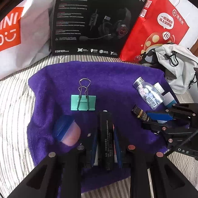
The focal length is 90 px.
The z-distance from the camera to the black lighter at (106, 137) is 106 millimeters.
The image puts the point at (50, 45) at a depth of 200 millimeters.
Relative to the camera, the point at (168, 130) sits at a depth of 115 millimeters.
